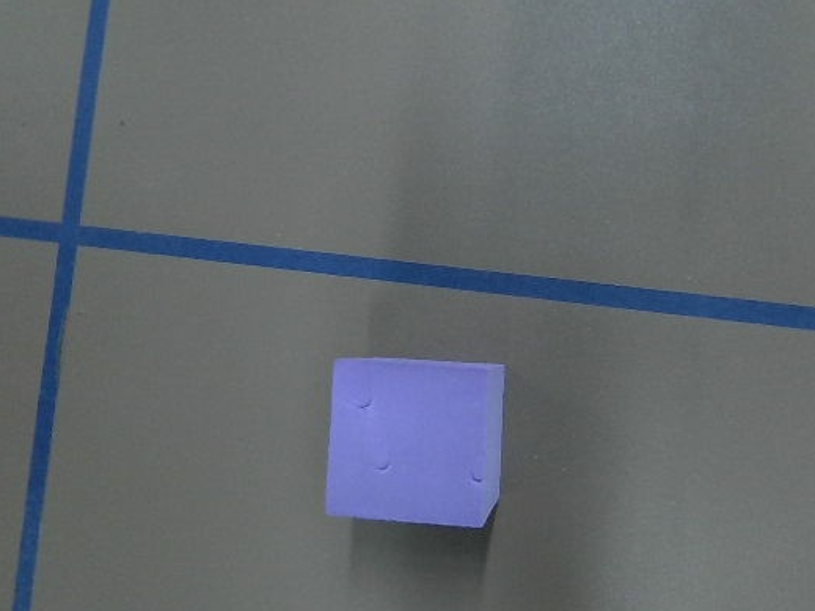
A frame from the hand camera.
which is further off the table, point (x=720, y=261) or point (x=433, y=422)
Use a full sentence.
Of point (x=720, y=261) and point (x=433, y=422), point (x=433, y=422) is higher.
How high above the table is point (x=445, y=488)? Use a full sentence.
Relative to the table, the height of point (x=445, y=488) is 2.4 inches.
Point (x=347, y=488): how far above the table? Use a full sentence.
Relative to the table, the height of point (x=347, y=488) is 2.4 inches.
